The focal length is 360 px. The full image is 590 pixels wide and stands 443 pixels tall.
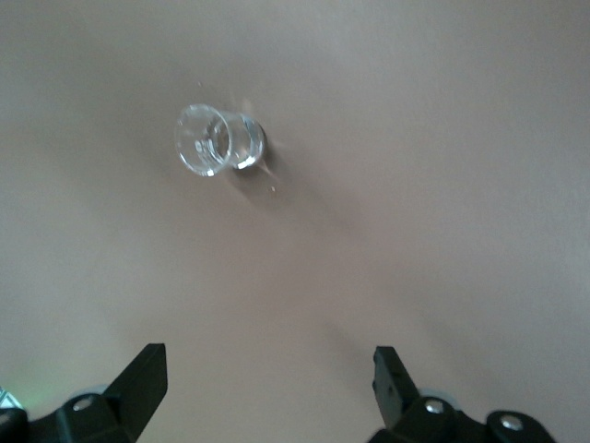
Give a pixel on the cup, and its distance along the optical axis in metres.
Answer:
(218, 140), 0.307 metres

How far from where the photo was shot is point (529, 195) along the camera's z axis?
0.246 m

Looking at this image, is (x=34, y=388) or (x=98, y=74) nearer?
(x=98, y=74)

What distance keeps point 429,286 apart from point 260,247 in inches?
5.82

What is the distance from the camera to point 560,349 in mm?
261

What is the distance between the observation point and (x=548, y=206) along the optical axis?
24.4 cm

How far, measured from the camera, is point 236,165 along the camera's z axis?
0.292 metres

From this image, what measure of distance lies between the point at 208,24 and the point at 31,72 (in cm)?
22.2

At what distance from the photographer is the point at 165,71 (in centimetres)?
32.1

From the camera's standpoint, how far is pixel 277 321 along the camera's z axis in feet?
1.106

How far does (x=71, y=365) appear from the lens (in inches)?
18.03

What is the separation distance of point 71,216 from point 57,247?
5.0 centimetres

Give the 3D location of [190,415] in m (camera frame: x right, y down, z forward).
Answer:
(-0.122, 0.219, 0.404)

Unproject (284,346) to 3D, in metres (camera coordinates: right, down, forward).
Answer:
(-0.012, 0.118, 0.341)

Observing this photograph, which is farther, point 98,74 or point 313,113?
point 98,74

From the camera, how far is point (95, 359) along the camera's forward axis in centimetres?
43.9

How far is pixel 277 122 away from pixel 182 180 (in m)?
0.111

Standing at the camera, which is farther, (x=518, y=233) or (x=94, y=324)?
(x=94, y=324)
